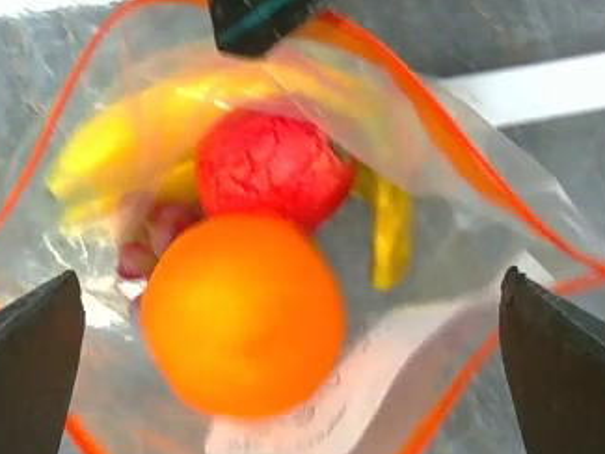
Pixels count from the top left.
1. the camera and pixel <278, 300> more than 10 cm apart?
Yes.
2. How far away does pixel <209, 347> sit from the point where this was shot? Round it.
25 cm, roughly.
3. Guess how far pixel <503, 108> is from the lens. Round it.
Somewhere near 38 cm.
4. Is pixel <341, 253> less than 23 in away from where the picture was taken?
Yes.
